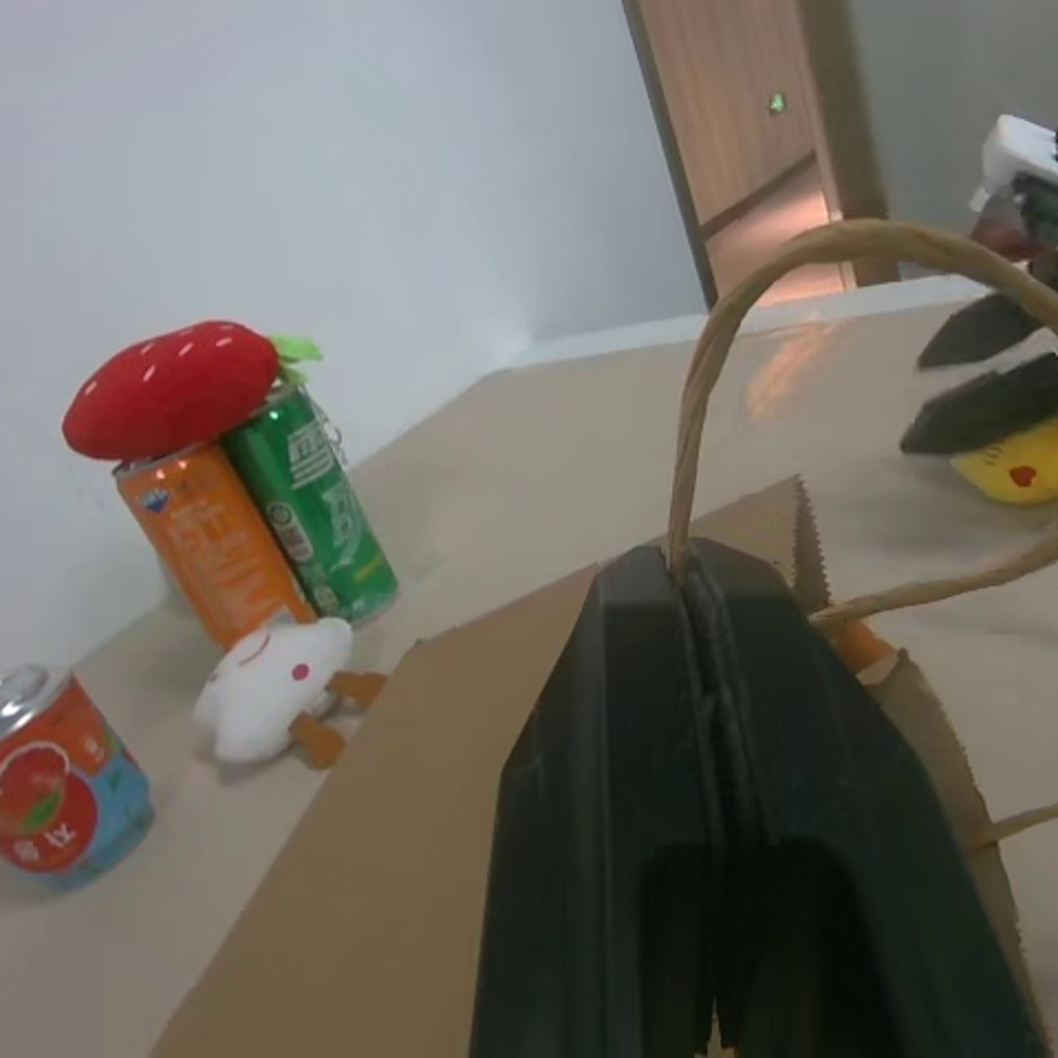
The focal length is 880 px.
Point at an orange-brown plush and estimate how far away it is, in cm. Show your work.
Location: (179, 386)
Endpoints: (62, 428), (279, 356)
Apparent span = sqrt((279 - 62)^2 + (428 - 356)^2) = 229 px
Actual span ≈ 11.3 cm
Depth = focal length * actual span / apparent span = 880 * 11.3 / 229 = 43.4 cm
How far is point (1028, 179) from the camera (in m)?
0.319
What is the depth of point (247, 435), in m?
0.494
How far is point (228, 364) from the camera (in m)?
0.459
